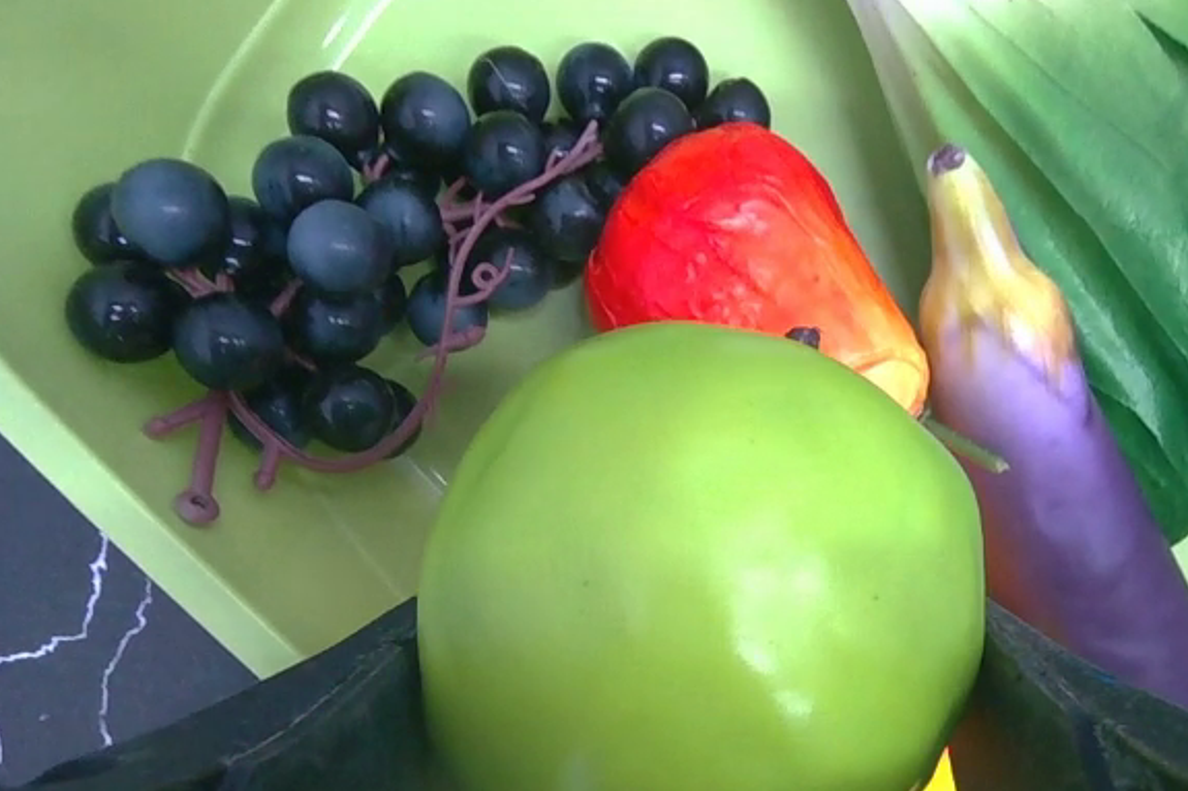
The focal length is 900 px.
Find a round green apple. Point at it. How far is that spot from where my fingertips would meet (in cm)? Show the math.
Where the fingertips would meet: at (707, 604), depth ≈ 14.9 cm
Round green apple: at (703, 581), depth ≈ 9.6 cm
Forward = object depth - fingertip depth = 9.6 - 14.9 = -5.3 cm
Right of the fingertips ≈ 0.0 cm
Down from the fingertips ≈ -0.9 cm
Straight-line distance = √(forward² + right² + down²) = √((-5.3)² + 0.0² + (-0.9)²) = 5.4 cm
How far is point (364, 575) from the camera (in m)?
0.192
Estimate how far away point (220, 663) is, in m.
0.231
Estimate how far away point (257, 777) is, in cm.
7.5
